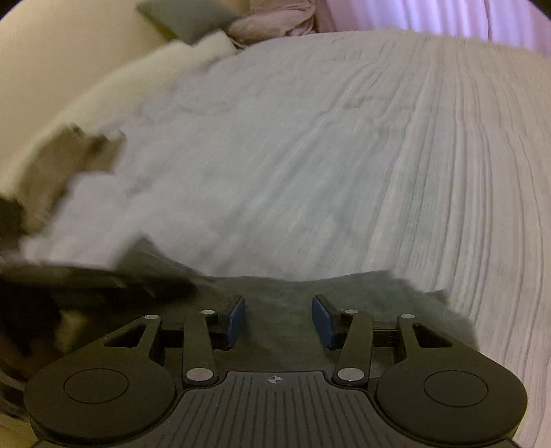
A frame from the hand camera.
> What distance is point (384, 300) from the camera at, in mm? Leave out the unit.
134
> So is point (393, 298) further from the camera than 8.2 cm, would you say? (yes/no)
Yes.
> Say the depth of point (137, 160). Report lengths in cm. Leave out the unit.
37.4
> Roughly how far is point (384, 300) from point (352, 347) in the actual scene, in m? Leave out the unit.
0.075
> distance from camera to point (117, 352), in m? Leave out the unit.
0.059
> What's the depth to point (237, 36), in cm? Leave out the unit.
97.6
